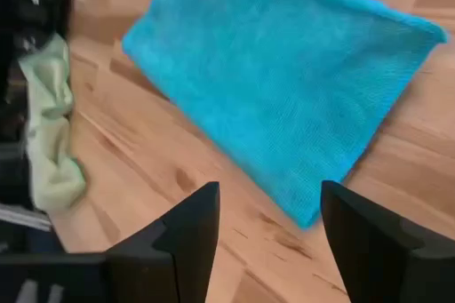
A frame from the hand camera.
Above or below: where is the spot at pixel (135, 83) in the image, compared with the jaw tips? Above.
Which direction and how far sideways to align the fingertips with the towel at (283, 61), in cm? Right by 1.7 centimeters.
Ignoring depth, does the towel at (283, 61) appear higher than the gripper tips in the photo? Yes.
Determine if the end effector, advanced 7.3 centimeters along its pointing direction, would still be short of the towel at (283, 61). Yes.
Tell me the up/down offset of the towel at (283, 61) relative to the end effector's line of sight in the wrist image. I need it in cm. Up by 3.7 centimeters.
